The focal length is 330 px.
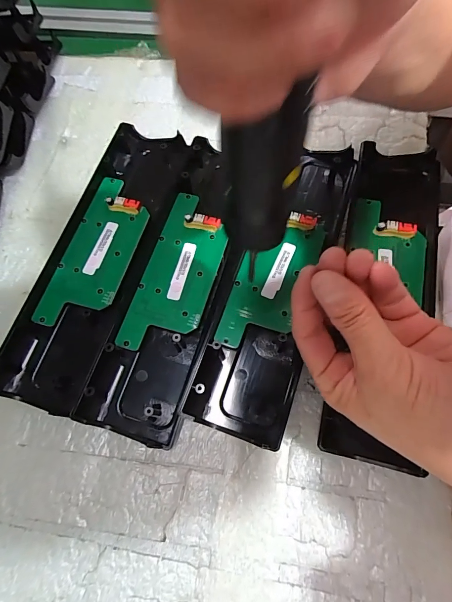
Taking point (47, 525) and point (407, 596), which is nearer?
point (407, 596)

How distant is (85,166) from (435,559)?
1.291 feet

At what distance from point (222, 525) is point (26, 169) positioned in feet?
1.121

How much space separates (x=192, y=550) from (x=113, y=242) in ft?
0.734

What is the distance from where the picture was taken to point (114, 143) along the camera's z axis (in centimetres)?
30.5

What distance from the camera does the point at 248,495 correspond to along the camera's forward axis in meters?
0.213

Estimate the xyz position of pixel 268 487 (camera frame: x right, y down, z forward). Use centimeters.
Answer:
(2.7, 11.9, 21.4)

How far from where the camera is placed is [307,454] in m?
0.220

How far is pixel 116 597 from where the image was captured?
0.197 meters

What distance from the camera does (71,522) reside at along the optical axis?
213 mm

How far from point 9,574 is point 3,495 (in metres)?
0.044

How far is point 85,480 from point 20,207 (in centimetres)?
23.9

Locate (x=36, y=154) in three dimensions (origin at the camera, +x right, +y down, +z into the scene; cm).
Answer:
(-18.3, -14.2, 32.3)

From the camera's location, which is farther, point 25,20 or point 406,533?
point 25,20

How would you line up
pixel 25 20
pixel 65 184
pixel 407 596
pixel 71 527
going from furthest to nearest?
pixel 25 20 → pixel 65 184 → pixel 71 527 → pixel 407 596

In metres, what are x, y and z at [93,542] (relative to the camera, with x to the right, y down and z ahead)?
(-0.082, 0.150, 0.208)

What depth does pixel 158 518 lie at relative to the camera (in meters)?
0.210

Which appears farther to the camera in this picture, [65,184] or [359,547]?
[65,184]

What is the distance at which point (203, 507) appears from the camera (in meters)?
0.212

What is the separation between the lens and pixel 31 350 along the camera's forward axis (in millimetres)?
248

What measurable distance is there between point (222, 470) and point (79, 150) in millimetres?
309

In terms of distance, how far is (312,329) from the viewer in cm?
17.3

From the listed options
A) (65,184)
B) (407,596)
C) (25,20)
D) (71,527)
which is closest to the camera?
(407,596)
